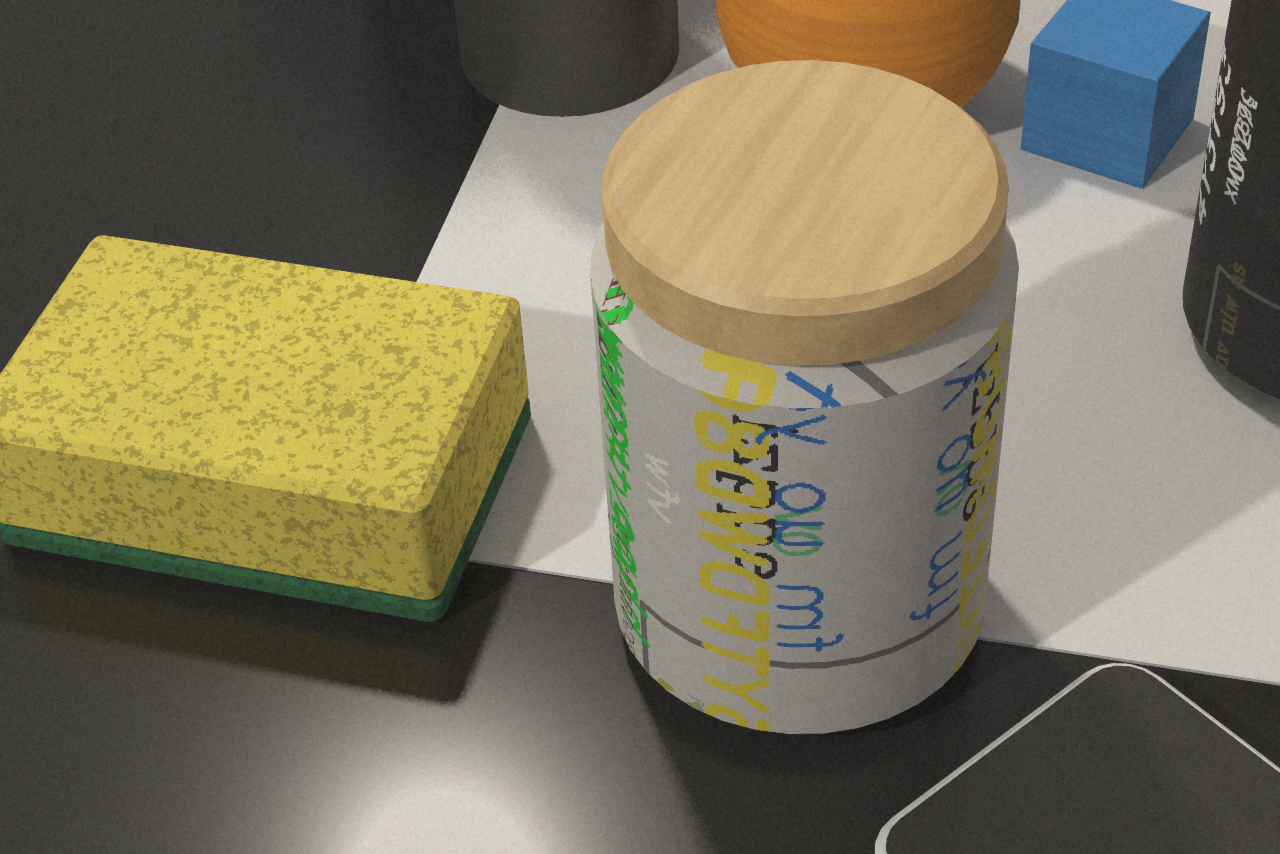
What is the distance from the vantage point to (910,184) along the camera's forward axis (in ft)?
1.275

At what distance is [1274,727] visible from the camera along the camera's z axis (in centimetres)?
44.6

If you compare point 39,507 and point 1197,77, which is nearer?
point 39,507

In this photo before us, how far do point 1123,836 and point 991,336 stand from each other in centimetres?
10.1

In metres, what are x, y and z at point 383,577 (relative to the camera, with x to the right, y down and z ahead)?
(-0.053, 0.031, 0.466)

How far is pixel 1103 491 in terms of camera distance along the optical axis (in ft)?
1.615

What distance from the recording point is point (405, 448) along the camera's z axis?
45.9 cm

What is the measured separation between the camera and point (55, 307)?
49.5 cm

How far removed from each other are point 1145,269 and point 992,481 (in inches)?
5.54

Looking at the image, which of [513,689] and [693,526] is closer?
[693,526]

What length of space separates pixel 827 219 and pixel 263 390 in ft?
0.478

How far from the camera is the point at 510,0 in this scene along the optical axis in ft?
1.888

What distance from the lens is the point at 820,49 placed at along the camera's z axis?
0.543 meters

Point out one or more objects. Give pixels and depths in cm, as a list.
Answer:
- sponge (262,424): 46.6 cm

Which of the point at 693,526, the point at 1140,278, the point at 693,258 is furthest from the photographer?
the point at 1140,278

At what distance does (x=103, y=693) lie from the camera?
1.523ft

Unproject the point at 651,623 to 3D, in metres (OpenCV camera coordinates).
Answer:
(0.002, 0.038, 0.440)

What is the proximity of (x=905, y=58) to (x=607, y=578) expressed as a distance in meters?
0.153
